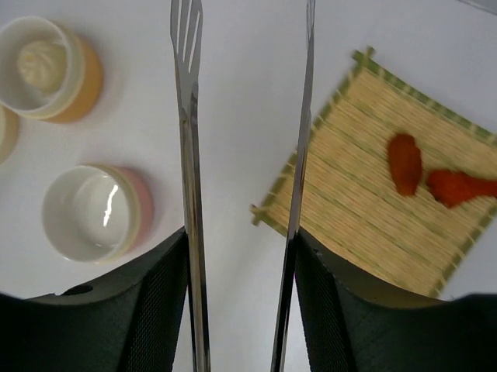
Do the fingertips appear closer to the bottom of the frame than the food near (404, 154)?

yes

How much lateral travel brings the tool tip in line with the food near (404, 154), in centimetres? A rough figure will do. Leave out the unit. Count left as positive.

-17

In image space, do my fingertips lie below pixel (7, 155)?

yes

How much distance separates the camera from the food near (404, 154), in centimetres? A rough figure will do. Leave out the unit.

31

